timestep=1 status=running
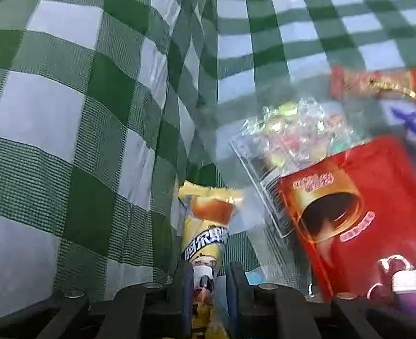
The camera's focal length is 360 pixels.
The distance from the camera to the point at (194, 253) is 5.8 inches.
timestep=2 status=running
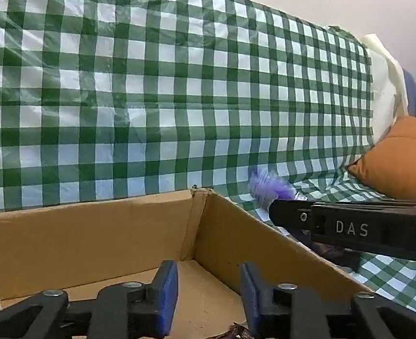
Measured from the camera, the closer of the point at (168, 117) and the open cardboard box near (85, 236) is the open cardboard box near (85, 236).
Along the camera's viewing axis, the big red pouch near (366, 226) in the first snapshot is 6.5 inches out.
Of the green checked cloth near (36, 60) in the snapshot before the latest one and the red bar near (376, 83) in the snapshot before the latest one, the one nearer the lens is the green checked cloth.
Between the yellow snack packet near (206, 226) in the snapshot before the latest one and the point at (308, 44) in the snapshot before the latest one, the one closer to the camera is the yellow snack packet near (206, 226) in the snapshot before the latest one.
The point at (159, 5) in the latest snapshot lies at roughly 23.4 inches from the camera.
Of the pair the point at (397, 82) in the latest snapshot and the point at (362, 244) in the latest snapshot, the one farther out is the point at (397, 82) in the latest snapshot.
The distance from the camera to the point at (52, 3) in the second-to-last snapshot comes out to 6.1 inches.
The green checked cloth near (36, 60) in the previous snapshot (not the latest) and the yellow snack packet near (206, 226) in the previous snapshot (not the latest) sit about 4.0 inches from each other.
